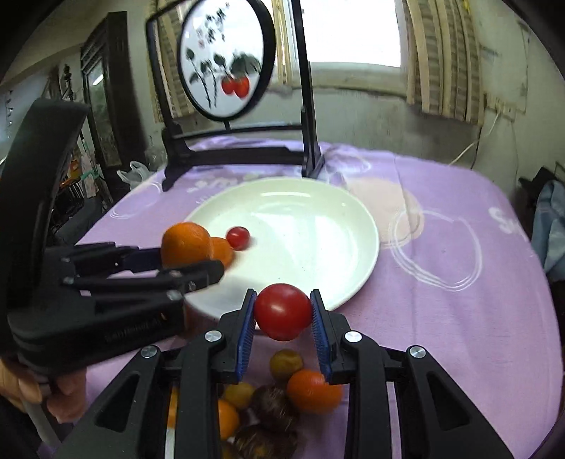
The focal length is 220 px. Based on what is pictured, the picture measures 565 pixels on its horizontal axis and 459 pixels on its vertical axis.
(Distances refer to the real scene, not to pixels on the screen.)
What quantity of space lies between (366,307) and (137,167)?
130.2cm

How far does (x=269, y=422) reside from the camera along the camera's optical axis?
0.112 meters

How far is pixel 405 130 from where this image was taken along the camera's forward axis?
2.495ft

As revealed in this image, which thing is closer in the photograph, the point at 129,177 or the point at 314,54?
the point at 314,54

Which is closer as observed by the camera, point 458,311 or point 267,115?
point 458,311

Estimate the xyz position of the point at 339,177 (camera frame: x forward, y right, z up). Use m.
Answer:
(0.379, 0.103, 0.115)

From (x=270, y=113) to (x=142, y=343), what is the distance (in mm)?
1085

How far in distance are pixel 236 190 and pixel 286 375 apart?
0.924ft

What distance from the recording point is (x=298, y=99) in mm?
840

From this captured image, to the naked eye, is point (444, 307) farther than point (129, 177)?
No

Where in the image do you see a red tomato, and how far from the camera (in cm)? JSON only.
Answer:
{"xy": [283, 311], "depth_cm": 10.0}

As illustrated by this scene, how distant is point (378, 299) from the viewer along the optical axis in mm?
206

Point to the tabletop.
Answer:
[477, 318]

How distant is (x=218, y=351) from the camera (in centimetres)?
7.3

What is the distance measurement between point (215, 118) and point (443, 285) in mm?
488

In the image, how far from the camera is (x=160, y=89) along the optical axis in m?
0.351

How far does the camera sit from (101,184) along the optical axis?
1.331 meters

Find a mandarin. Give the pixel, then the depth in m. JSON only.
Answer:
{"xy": [313, 392], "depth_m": 0.124}

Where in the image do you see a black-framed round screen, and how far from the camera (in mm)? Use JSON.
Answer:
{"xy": [226, 60], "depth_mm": 274}

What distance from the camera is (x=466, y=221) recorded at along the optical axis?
25.2 centimetres

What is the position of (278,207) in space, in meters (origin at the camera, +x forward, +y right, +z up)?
(0.331, -0.008, 0.050)
